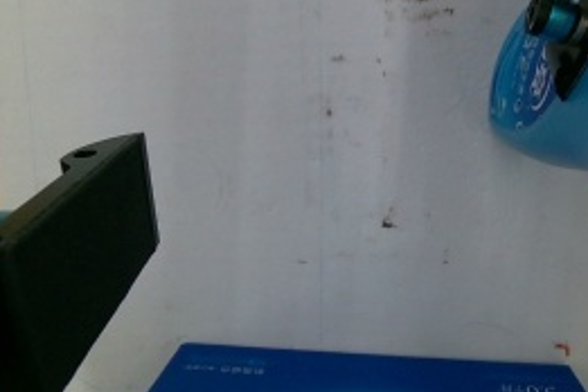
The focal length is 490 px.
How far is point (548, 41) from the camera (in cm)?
18.5
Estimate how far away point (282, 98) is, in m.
0.29
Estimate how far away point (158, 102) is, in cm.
29.3
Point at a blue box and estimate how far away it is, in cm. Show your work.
Location: (217, 377)
Edges: (161, 377), (575, 377)
Size in pixels = 575 − 161 = 414 px
Actual size ≈ 24.4 cm
Depth = focal length × actual size / size in pixels = 490 × 24.4 / 414 = 28.9 cm
